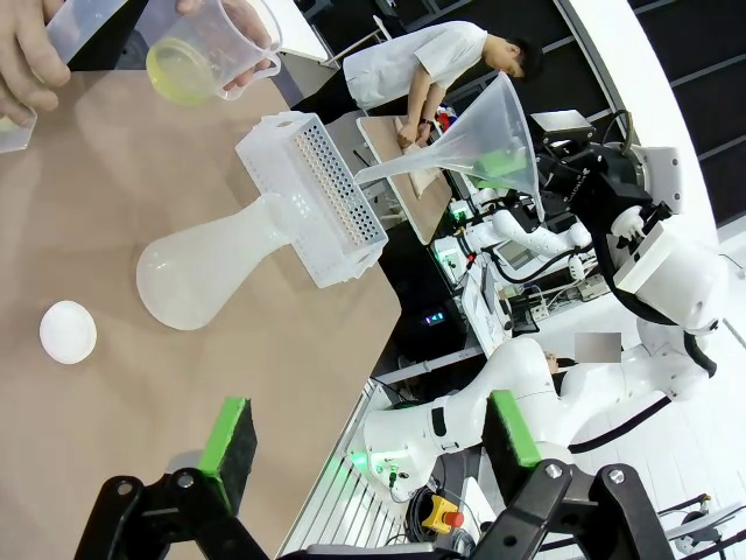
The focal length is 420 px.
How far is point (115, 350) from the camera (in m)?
0.34
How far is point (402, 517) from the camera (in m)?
0.85
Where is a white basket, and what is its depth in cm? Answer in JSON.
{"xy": [288, 154], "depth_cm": 60.3}
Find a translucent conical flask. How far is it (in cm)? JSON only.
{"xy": [192, 268], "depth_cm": 45.7}
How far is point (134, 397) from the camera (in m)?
0.33
